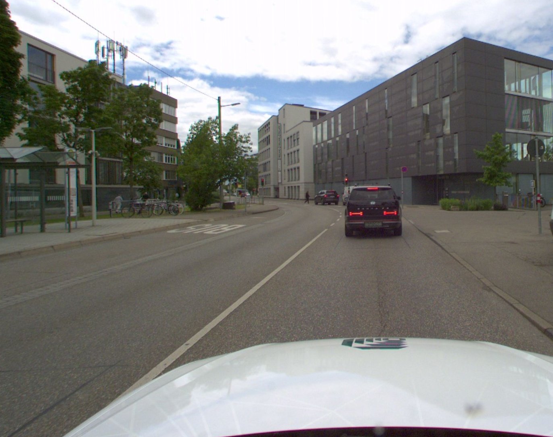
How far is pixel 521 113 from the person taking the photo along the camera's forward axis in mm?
29117

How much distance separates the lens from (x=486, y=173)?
80.0ft

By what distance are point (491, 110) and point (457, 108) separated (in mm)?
2917

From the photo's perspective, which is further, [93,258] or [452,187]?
[452,187]

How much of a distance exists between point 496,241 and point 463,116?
2170 centimetres

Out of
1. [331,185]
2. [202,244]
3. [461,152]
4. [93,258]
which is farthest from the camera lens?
[331,185]

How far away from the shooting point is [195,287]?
7.13 m

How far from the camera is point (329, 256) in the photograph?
30.2 ft

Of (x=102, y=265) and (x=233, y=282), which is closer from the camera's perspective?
(x=233, y=282)

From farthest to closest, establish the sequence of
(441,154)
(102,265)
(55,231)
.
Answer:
(441,154)
(55,231)
(102,265)

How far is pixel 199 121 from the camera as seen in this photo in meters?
31.8

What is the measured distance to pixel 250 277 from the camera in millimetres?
7409

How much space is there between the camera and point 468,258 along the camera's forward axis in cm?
755

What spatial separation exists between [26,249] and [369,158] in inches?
1498

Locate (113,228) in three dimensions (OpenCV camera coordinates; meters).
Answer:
(-6.11, 0.33, 17.44)

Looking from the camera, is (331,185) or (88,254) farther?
(331,185)

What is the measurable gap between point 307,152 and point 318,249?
6422 cm

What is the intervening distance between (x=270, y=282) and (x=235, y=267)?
1.86 m

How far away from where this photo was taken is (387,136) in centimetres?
4003

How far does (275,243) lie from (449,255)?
5442mm

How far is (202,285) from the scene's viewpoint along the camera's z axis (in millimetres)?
7143

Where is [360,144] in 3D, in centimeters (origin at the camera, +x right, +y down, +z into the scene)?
(1049, -905, 4714)

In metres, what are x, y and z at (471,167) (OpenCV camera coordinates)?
(15.06, -3.83, 27.64)
